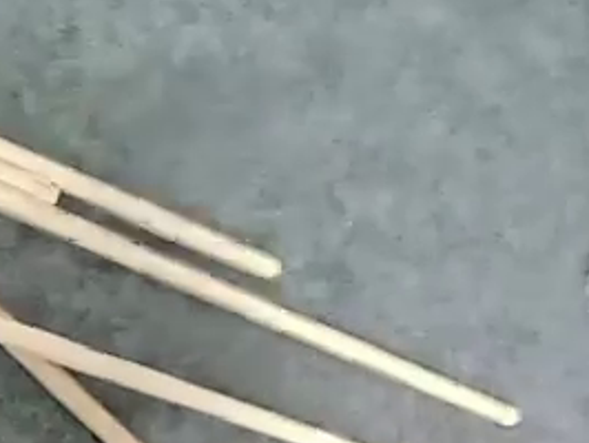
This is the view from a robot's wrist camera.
What's the z-distance of the point at (273, 191) from the camera? Report lengths in cm. Tell me briefly. -> About 28.5 centimetres.
Give the depth of the point at (76, 140) relative to the camera. Report lengths in cm. Tell me briefly. -> About 25.7 centimetres.
Report the depth value at the point at (151, 328). Report lengths in cm. Tell me briefly. -> Looks like 25.2 centimetres.
